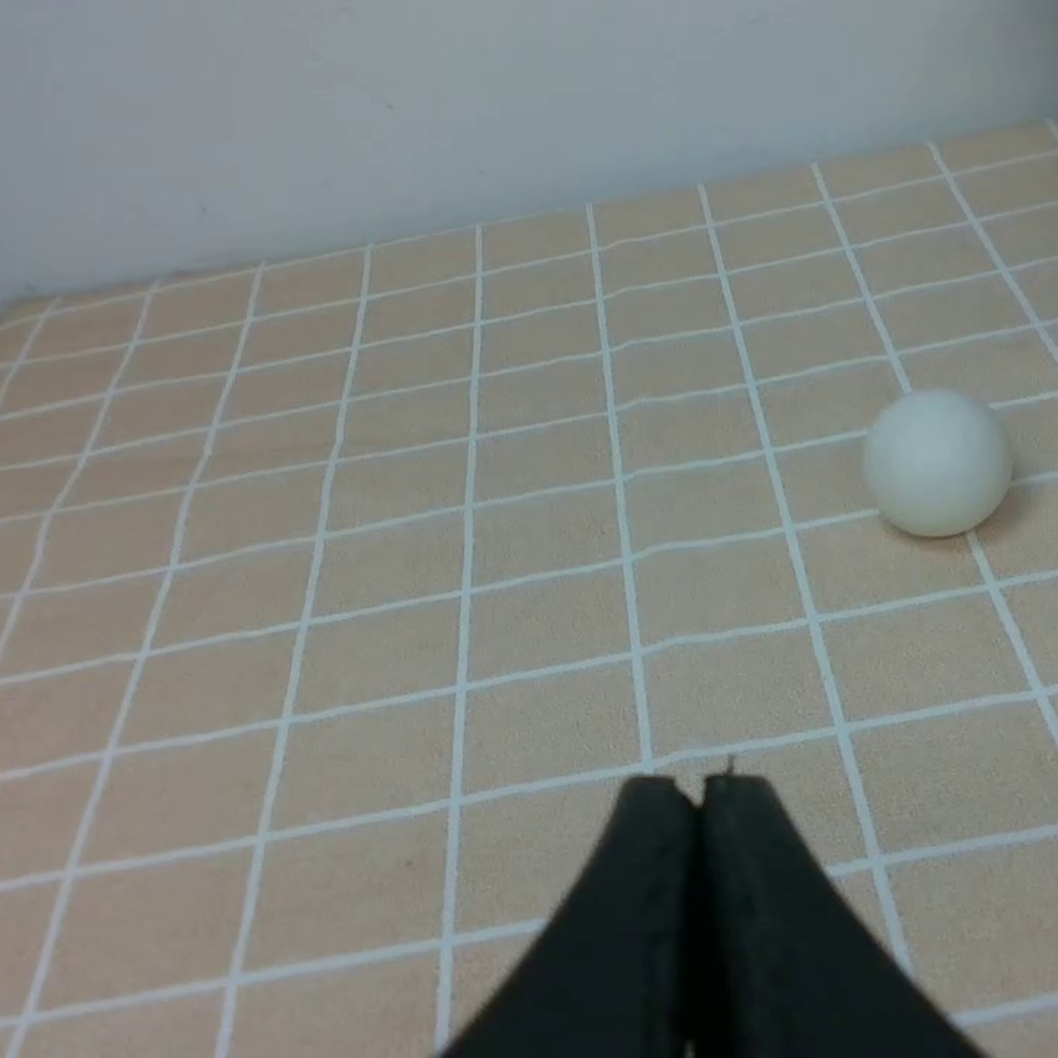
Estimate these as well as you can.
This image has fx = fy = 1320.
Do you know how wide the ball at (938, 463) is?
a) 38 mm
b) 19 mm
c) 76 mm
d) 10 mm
a
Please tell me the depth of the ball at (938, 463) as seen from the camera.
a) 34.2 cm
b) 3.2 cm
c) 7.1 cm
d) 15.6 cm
a
